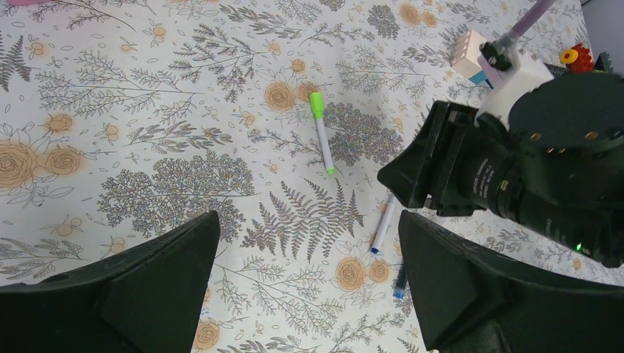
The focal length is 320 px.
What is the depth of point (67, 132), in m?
0.311
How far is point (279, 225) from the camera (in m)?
0.368
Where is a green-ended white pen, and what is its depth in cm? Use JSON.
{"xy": [315, 97], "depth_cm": 40.7}
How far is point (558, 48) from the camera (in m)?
0.659
